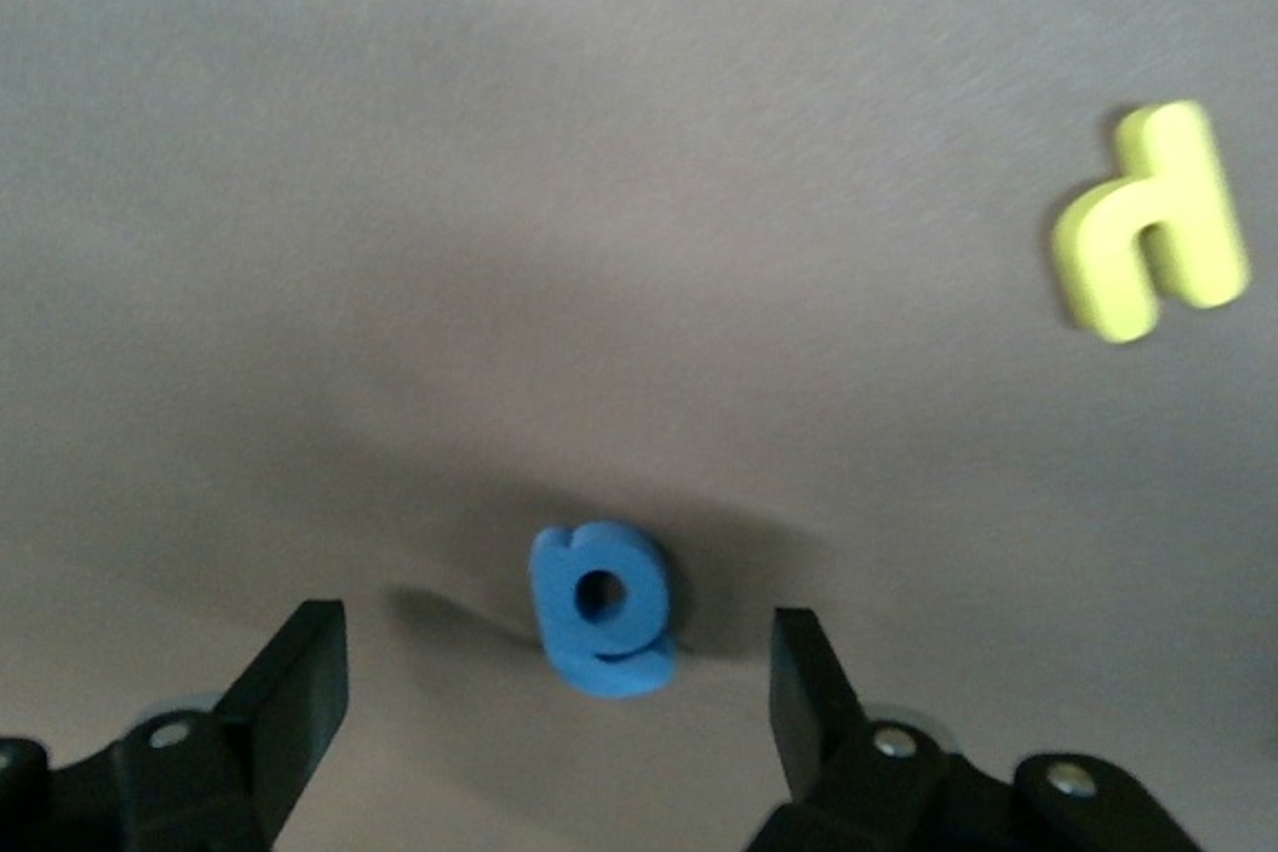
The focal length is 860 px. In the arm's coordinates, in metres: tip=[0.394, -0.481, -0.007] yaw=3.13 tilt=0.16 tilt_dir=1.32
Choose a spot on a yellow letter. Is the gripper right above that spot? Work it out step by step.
Yellow letter: at (1170, 194)
Spot straight below the gripper: (558, 660)
Error right in the image ≈ 0.099 m
Error up in the image ≈ 0.087 m
Image right, in the arm's axes = (cos(yaw), sin(yaw)) = (cos(3.13), sin(3.13)) = (-1.000, 0.012)
Image up, in the arm's axes = (-sin(yaw), cos(yaw)) = (-0.012, -1.000)
Move = error right × image right + error up × image up = 0.099 × (-1.000, 0.012) + 0.087 × (-0.012, -1.000) = (-0.100, -0.086) m
New position = tip + move = (0.394, -0.481) + (-0.100, -0.086) = (0.294, -0.567) m
Distance to move = √((-0.100)² + (-0.086)²) = 0.132 m
Lined up (within 0.02 m)? 0.132 ≥ 0.02, so no
